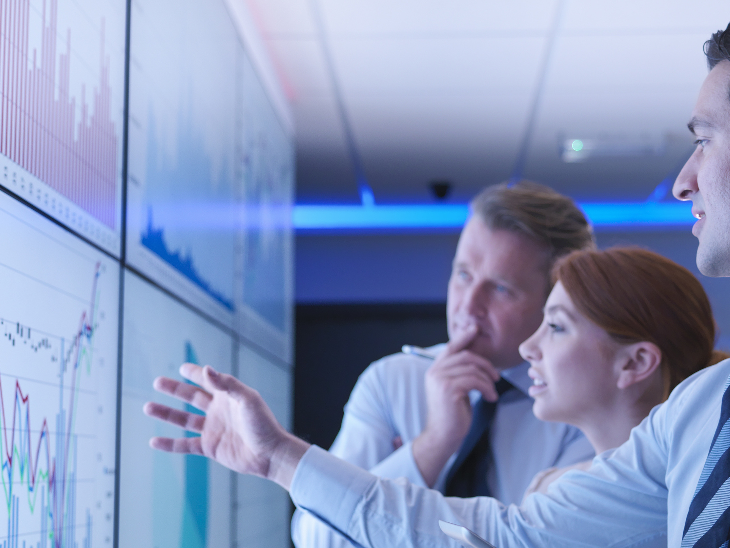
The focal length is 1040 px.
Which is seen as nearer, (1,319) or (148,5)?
(1,319)

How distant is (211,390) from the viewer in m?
1.40

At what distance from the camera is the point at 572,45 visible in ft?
10.5

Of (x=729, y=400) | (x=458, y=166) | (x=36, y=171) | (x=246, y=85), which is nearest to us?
(x=729, y=400)

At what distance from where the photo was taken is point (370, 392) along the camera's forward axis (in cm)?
224

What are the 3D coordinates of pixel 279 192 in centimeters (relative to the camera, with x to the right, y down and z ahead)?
(-31, -29, 371)

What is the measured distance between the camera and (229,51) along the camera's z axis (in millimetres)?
2639

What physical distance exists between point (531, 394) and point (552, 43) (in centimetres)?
171

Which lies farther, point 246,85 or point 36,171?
point 246,85

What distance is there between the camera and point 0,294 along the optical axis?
1.22 m

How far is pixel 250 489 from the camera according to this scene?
307cm

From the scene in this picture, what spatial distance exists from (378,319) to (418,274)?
34cm

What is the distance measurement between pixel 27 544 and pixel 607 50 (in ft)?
8.25

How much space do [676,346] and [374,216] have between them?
4.09 meters

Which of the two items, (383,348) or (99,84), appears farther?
(383,348)

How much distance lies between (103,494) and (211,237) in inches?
36.4

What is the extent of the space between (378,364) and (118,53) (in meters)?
0.93

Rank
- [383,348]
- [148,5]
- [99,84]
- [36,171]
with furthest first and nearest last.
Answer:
[383,348], [148,5], [99,84], [36,171]

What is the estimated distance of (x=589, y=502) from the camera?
55.6 inches

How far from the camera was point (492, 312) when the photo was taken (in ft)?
6.93

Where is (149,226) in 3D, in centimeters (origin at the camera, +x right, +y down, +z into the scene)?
(-39, -9, 187)

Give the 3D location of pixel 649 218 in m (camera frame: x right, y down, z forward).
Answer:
(1.55, -0.30, 5.68)

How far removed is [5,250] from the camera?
49.1 inches
